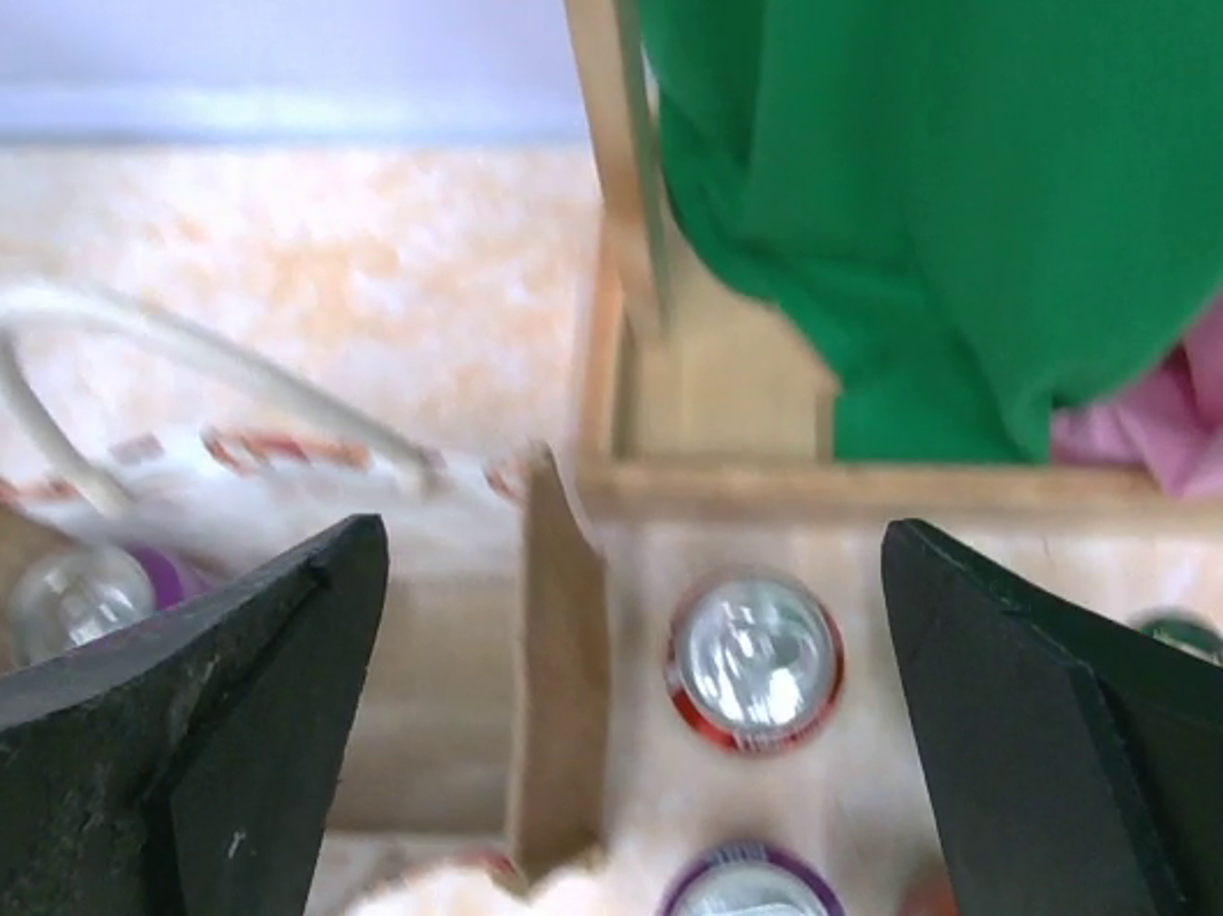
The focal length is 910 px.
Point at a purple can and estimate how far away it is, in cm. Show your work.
Pixel: (747, 898)
Endpoints: (664, 902), (838, 902)
Apparent size = 838 - 664 = 174 px
Actual size ≈ 6.0 cm
Distance = focal length × actual size / apparent size = 910 × 6.0 / 174 = 31.4 cm
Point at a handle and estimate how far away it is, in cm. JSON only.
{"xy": [28, 304], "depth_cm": 23.4}
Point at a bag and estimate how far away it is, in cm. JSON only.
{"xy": [482, 720], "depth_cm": 41.5}
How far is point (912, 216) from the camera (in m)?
0.377
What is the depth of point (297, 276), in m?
0.526
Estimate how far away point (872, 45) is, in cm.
31.1
